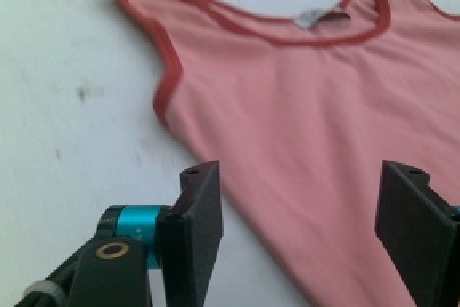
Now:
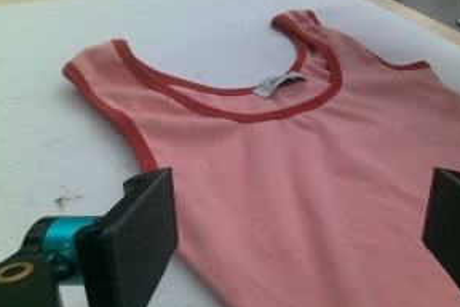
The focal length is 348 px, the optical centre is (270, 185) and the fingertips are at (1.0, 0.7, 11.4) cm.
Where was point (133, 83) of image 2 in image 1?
out of view
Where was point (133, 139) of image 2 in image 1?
[161, 45]
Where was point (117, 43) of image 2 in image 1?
out of view
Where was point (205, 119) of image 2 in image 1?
[238, 38]
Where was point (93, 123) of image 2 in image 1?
[124, 29]
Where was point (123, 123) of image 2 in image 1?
[154, 30]
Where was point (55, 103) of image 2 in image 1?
[89, 6]
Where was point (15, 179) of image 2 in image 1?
[41, 68]
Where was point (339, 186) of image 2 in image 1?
[373, 117]
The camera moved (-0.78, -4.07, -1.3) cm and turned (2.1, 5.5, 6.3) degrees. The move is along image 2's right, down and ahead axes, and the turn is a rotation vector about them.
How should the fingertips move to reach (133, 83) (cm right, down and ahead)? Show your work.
Same point in image 1: out of view, so can't triangulate
Depth: about 25.8 cm
Right of the camera = (x - centre x) * depth / focal length = (133 - 270) * 25.8 / 348 = -10.2 cm
Down from the camera = (y - centre y) * depth / focal length = (83 - 185) * 25.8 / 348 = -7.6 cm
Offset = (right, down, depth) - fingertips = (-10.2, -7.6, 25.8) - (1.0, 0.7, 11.4) = (-11.2, -8.3, 14.4) cm
Between the fingers? no
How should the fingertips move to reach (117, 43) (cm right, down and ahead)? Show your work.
Same point in image 1: out of view, so can't triangulate
Depth: about 25.8 cm
Right of the camera = (x - centre x) * depth / focal length = (117 - 270) * 25.8 / 348 = -11.3 cm
Down from the camera = (y - centre y) * depth / focal length = (43 - 185) * 25.8 / 348 = -10.5 cm
Offset = (right, down, depth) - fingertips = (-11.3, -10.5, 25.8) - (1.0, 0.7, 11.4) = (-12.3, -11.2, 14.4) cm
Between the fingers? no
